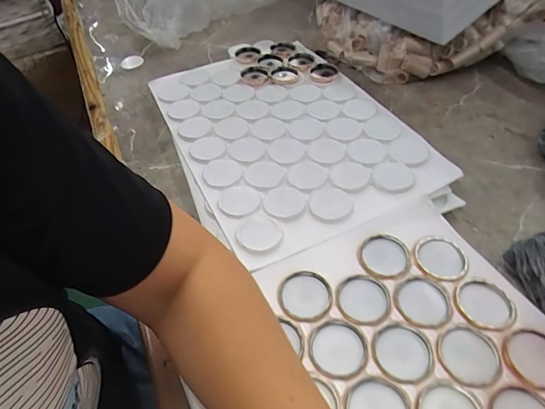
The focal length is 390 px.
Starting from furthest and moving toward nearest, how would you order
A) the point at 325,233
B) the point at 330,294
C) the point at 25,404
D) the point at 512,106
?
the point at 512,106 → the point at 325,233 → the point at 330,294 → the point at 25,404

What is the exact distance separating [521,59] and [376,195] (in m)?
0.39

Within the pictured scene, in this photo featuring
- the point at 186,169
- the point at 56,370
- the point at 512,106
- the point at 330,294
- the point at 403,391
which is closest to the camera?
the point at 56,370

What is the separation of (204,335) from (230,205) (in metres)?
0.23

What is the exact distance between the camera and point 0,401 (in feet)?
0.61

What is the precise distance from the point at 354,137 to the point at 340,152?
40 mm

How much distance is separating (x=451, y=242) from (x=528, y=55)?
409 mm

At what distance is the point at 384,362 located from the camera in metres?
0.32

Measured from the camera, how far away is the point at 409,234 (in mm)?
408

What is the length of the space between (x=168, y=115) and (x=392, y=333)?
45.8cm

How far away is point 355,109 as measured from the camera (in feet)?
1.91

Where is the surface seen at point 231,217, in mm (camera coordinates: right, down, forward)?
(-49, 15, 453)

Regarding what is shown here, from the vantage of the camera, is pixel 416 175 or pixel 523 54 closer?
pixel 416 175

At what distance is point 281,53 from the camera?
713 millimetres

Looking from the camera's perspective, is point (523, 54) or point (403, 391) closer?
point (403, 391)

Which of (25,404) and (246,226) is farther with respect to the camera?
(246,226)

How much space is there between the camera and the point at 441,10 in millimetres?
583

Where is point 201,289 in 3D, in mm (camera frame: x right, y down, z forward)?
(-47, 56, 253)

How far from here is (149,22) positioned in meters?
0.79

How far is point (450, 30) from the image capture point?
642 mm

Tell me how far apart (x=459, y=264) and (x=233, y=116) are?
1.252 feet

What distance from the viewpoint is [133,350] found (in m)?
0.46

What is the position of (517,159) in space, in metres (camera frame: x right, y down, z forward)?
(0.343, -0.063, 0.539)
